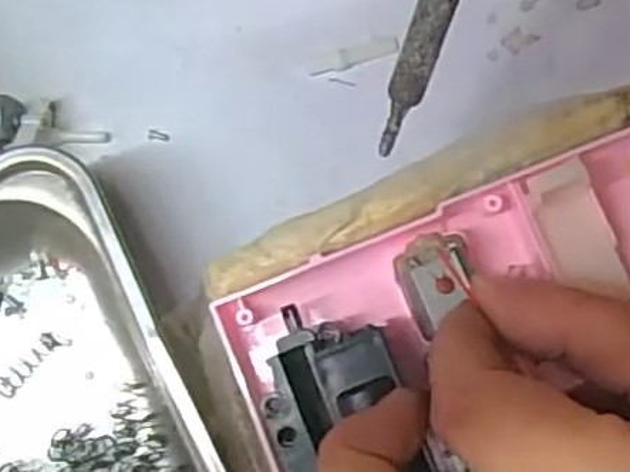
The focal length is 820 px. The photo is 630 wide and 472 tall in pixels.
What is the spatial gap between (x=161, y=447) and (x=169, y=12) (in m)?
0.14

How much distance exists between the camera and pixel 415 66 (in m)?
0.19

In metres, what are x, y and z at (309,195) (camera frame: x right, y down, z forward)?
(-0.002, -0.013, 0.270)

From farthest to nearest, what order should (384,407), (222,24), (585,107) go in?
1. (222,24)
2. (585,107)
3. (384,407)

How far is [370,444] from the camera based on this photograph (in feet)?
0.57

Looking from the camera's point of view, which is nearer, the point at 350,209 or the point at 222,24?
the point at 350,209

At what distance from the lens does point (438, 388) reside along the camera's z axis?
0.17 m

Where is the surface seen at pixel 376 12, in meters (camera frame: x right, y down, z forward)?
(0.020, -0.075, 0.276)

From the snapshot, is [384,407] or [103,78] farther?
[103,78]

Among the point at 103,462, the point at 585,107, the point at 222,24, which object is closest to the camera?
the point at 585,107

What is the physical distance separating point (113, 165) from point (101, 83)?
29mm

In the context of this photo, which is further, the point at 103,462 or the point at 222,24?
the point at 222,24

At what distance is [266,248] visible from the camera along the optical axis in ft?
0.76

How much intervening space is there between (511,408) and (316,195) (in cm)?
12.4

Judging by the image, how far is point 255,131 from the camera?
0.899 ft

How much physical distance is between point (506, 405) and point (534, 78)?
5.57 inches

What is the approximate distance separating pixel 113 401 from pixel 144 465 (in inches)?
0.87

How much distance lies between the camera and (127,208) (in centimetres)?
27.3

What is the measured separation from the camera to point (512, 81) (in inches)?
10.71

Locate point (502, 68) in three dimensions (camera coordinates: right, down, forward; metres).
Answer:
(0.062, -0.055, 0.273)

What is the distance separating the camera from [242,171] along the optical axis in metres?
0.27

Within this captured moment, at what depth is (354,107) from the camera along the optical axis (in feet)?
0.90
